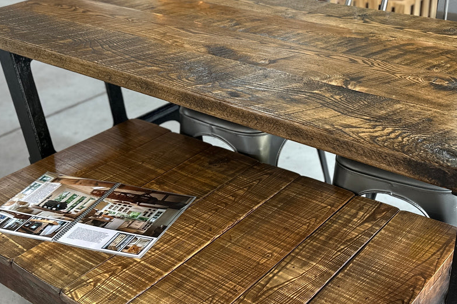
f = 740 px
Find the distance between the open magazine and the camera. (in feet) No need to be exact.
Answer:
5
